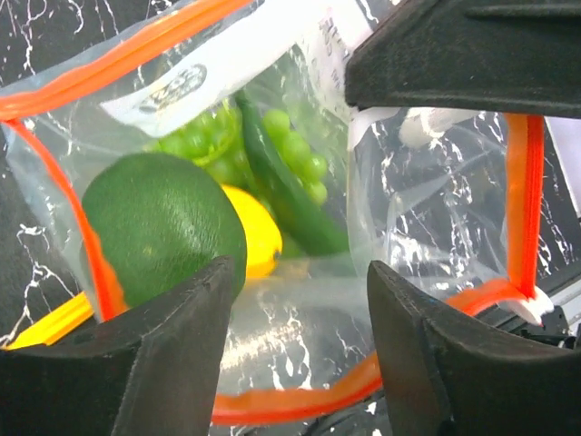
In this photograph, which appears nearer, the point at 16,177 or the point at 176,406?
the point at 176,406

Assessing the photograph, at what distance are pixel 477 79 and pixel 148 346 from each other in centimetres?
10.0

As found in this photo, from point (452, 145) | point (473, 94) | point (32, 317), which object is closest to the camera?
point (473, 94)

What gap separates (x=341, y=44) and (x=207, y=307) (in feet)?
0.271

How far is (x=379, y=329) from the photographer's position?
125mm

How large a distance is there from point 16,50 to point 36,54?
0.042 feet

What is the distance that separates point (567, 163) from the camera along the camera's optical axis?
607mm

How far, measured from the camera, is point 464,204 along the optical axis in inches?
18.86

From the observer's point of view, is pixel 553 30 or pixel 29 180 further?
pixel 29 180

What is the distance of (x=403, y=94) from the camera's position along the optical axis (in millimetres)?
106

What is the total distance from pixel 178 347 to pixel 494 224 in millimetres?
498

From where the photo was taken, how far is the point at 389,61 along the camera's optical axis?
0.336 feet

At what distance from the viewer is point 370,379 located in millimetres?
140

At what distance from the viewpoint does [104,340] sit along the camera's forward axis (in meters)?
0.074

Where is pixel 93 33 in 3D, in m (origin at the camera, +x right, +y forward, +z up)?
(-0.165, 0.333, 0.155)

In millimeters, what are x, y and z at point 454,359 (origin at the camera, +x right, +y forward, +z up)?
(27, 64, -24)

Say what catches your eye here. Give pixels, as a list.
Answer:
- yellow fruit (258,236)
- light green vegetables (294,154)

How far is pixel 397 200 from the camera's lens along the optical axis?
1.421 feet
